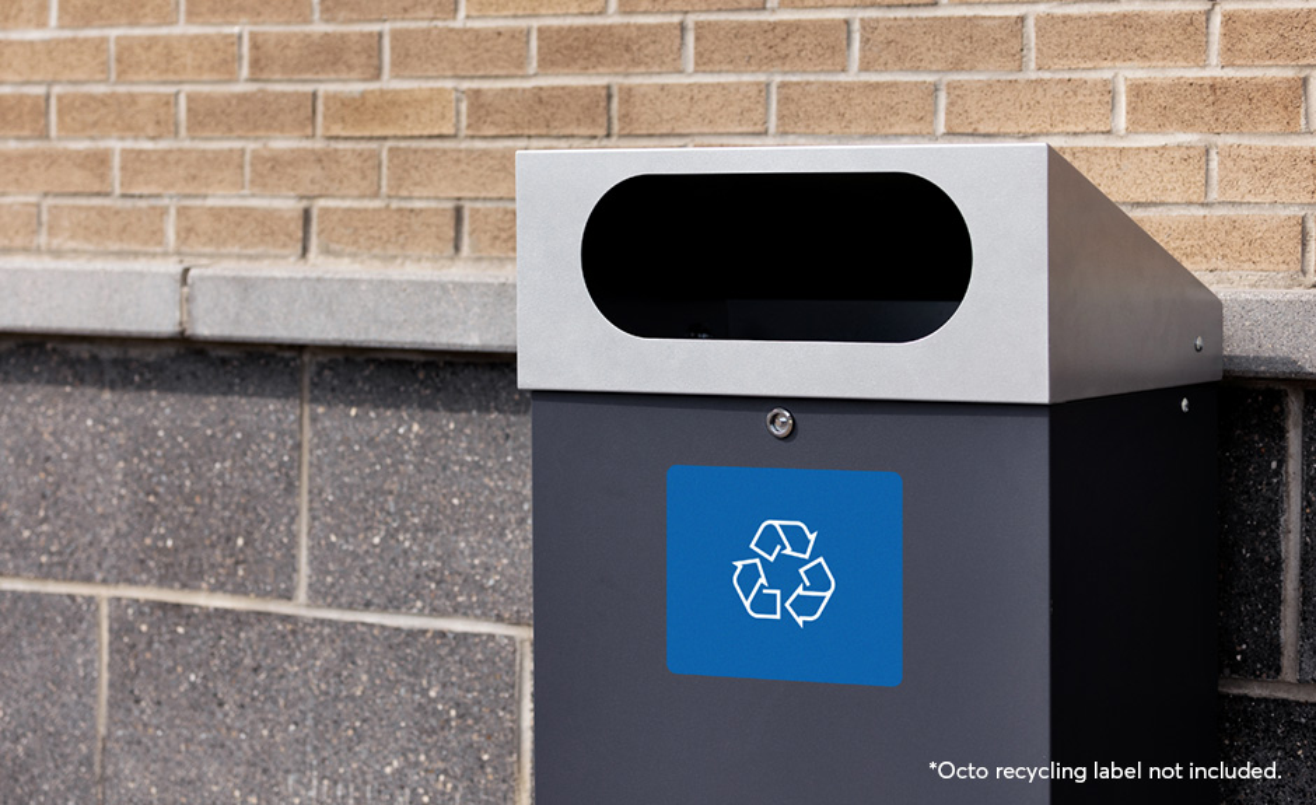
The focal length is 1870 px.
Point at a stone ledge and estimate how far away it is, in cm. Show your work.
Pixel: (356, 307)
Opposite edges: (188, 301), (515, 312)
Apparent size = √((515 − 188)² + (312 − 301)²) = 327 px
True size ≈ 38.5 cm
Distance = focal length × true size / apparent size = 1870 × 38.5 / 327 = 220.2 cm
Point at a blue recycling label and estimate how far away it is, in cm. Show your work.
Pixel: (784, 574)
Opposite edges: (667, 549), (902, 599)
Apparent size = √((902 − 667)² + (599 − 549)²) = 240 px
True size ≈ 18.9 cm
Distance = focal length × true size / apparent size = 1870 × 18.9 / 240 = 147.3 cm
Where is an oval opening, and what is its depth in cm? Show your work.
Pixel: (777, 256)
Opposite edges: (581, 256), (970, 259)
Apparent size = √((970 − 581)² + (259 − 256)²) = 389 px
True size ≈ 38.4 cm
Distance = focal length × true size / apparent size = 1870 × 38.4 / 389 = 184.6 cm
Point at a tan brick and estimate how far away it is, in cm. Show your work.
Pixel: (1214, 104)
Opposite edges: (1127, 105), (1301, 104)
Apparent size = √((1301 − 1127)² + (105 − 104)²) = 174 px
True size ≈ 18.7 cm
Distance = focal length × true size / apparent size = 1870 × 18.7 / 174 = 201.0 cm
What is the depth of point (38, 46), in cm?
238.1
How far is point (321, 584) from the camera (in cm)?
225.9
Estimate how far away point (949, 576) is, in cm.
144.6
